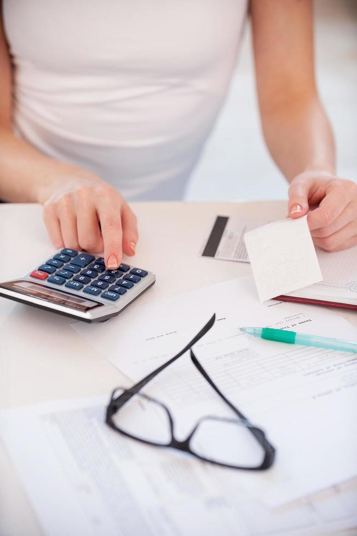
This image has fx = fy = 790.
closer one (the eyeglasses temple arm located at (x=174, y=358), pixel (x=145, y=218))	the eyeglasses temple arm located at (x=174, y=358)
the black eyeglasses located at (x=206, y=431) depth (from camera)	24 inches
true distance the eyeglasses temple arm located at (x=174, y=358) to the calculator keypad located at (x=88, y=274)	6 inches
the black eyeglasses located at (x=206, y=431) / the handwritten note on receipt located at (x=282, y=257) distance	9 inches
distance from camera to the handwritten note on receipt located at (x=282, y=257)	30 inches
depth reading for the calculator keypad located at (x=88, y=274)	30 inches
farther from viewpoint pixel (x=40, y=365) vs pixel (x=110, y=250)	pixel (x=110, y=250)
